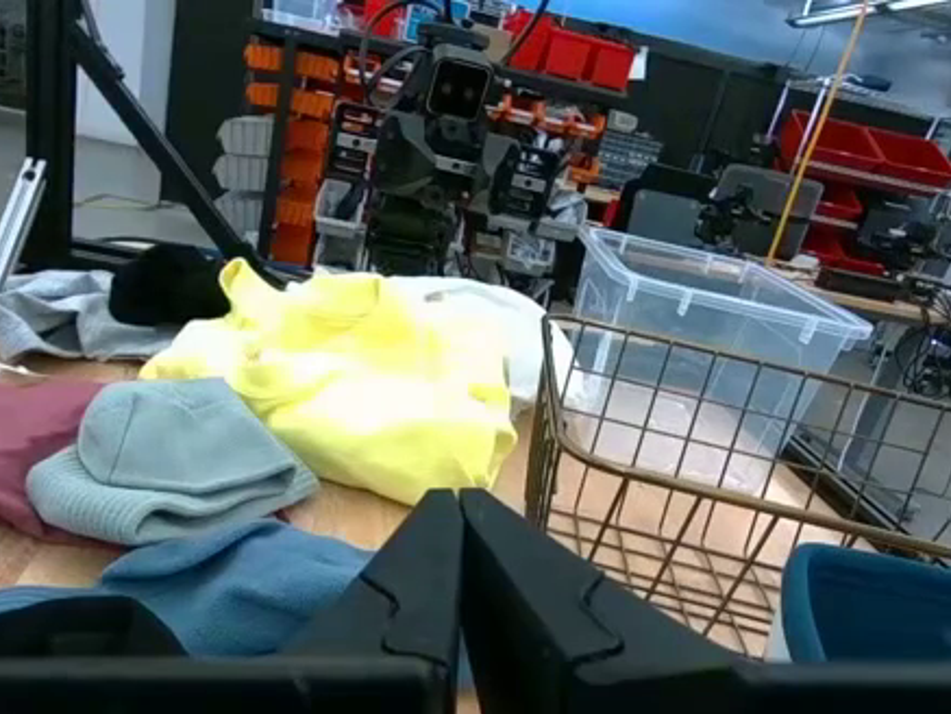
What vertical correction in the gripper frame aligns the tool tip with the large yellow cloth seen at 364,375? Move the gripper 0.094 m down.
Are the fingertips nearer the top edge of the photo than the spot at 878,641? Yes.
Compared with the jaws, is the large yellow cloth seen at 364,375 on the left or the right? Left for the large yellow cloth seen at 364,375.
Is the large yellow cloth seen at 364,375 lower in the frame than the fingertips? No.
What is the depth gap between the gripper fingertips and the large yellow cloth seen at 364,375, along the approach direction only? 0.339 m forward.
